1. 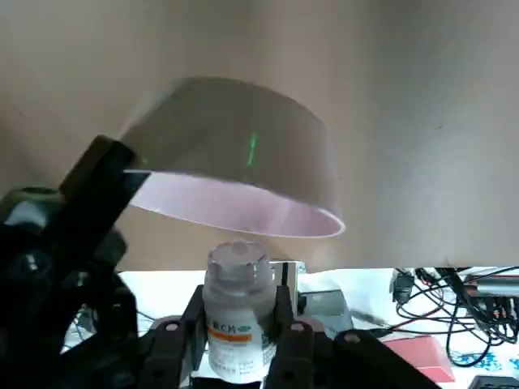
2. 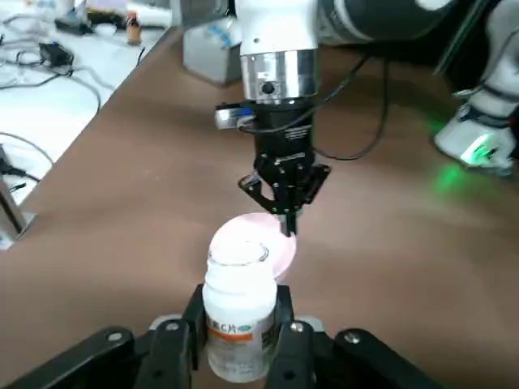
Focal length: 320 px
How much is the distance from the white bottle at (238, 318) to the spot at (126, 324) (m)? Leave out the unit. 0.385
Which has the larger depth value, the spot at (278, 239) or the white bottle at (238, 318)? spot at (278, 239)
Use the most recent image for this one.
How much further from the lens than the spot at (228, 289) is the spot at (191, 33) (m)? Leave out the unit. 0.792
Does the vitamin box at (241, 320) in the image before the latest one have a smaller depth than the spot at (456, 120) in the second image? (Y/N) Y
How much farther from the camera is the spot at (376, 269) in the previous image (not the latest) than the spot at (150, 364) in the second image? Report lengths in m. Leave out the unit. 0.520
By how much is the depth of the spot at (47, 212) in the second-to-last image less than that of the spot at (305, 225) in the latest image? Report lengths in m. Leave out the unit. 0.535
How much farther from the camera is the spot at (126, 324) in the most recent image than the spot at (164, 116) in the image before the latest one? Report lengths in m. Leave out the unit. 0.330
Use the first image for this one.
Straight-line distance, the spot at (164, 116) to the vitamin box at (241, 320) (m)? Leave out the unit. 0.080
